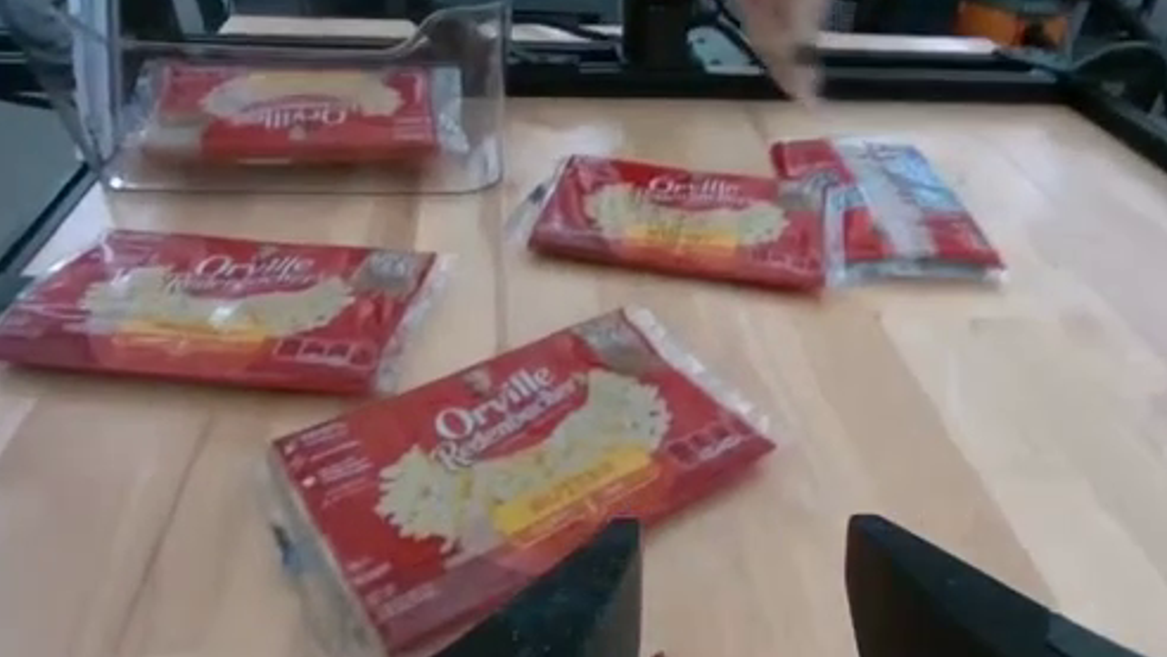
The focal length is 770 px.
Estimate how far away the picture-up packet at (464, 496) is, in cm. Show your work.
Physical size ≈ 17.5 cm
Endpoints: (295, 568), (726, 386)
Apparent size = √((726 - 295)² + (568 - 386)²) = 468 px
Depth = focal length · physical size / apparent size = 770 · 17.5 / 468 = 28.8 cm
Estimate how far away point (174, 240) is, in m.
0.371
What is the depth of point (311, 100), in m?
0.426
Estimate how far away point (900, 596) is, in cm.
8.5
